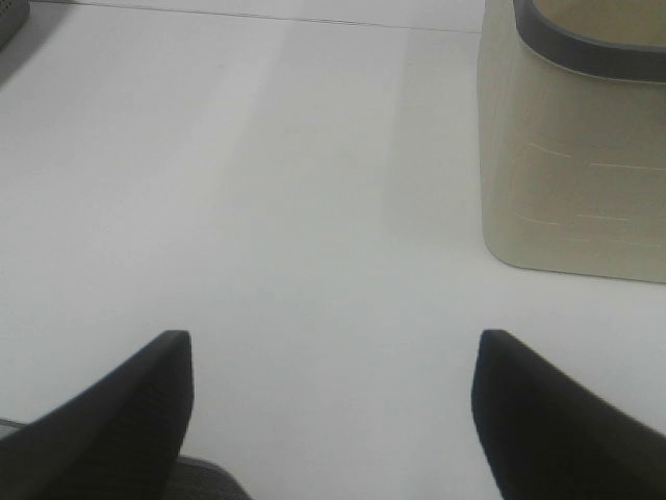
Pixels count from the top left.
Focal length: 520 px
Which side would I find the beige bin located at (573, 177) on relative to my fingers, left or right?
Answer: From what I can see, right.
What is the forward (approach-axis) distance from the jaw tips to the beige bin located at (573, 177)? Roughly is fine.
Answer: 23 cm forward.
